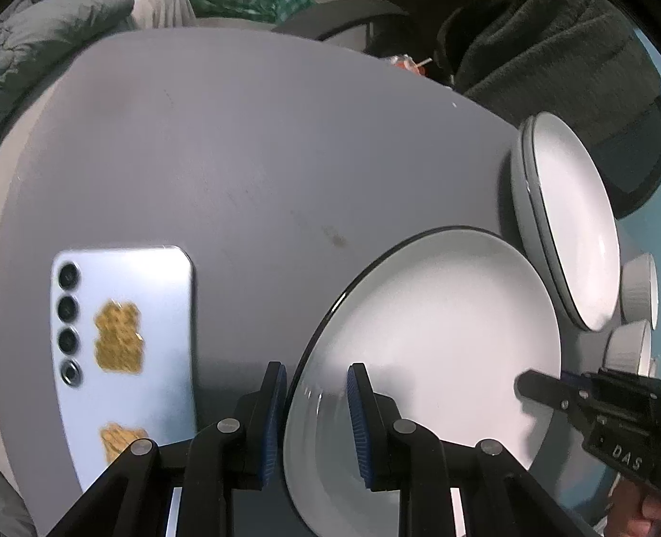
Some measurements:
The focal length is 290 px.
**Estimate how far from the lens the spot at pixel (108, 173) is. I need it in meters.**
Its depth is about 0.102 meters.

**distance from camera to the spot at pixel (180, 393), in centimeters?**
It's roughly 9.7 centimeters from the lens.

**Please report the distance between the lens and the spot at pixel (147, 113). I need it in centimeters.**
Close to 11.0 centimeters.

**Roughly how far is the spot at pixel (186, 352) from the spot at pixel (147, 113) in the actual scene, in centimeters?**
roughly 11.8 centimeters

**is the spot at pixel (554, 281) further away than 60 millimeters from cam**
Yep

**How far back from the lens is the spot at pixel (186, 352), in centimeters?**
That's 10.1 centimeters.

